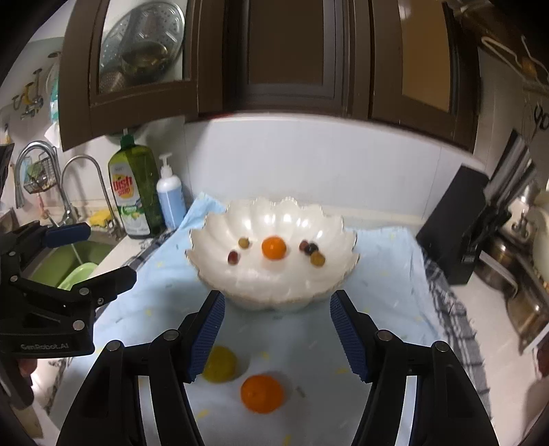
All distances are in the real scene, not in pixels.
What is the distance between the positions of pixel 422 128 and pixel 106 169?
34.97 inches

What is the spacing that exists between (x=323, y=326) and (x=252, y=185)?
0.33 metres

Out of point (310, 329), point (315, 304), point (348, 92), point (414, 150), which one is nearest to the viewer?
point (310, 329)

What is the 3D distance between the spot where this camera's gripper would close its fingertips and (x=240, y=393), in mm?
163

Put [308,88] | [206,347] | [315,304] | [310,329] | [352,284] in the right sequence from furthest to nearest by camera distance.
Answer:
[308,88]
[352,284]
[315,304]
[310,329]
[206,347]

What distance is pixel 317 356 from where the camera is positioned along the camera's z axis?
0.23m

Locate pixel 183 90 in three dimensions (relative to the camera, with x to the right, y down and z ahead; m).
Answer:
(-0.178, -0.275, 0.300)

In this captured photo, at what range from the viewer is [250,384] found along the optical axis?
0.18 m

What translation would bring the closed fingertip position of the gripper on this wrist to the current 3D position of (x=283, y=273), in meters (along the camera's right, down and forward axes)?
(0.010, 0.028, 0.229)

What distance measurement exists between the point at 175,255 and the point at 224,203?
0.17 metres

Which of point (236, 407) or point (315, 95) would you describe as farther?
point (315, 95)

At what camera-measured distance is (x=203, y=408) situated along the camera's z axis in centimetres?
16.9

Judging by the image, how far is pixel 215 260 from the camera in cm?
36.1

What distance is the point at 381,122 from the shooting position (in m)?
0.40

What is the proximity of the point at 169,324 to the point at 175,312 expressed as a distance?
2.4cm

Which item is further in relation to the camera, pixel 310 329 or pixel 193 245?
pixel 193 245

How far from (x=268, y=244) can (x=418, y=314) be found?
29.2 centimetres

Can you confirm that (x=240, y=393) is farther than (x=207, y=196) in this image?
No

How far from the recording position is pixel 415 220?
45.4 cm

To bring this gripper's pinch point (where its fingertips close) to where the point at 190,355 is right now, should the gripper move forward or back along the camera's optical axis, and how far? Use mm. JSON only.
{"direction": "back", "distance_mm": 64}

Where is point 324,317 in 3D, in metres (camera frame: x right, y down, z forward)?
(0.069, 0.118, 0.288)

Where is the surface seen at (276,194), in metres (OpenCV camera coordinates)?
(-0.002, -0.094, 0.470)

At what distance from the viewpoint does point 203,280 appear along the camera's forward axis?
0.25 m

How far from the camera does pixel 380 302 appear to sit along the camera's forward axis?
30.4cm

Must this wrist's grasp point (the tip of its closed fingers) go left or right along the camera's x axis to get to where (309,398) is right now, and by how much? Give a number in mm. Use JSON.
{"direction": "right", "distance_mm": 35}

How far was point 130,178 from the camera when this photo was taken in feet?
1.16

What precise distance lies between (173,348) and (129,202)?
1.453 feet
